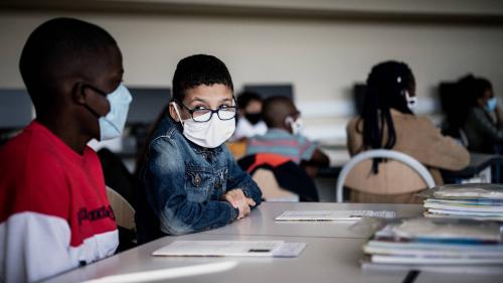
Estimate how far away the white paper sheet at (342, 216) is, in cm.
160.3
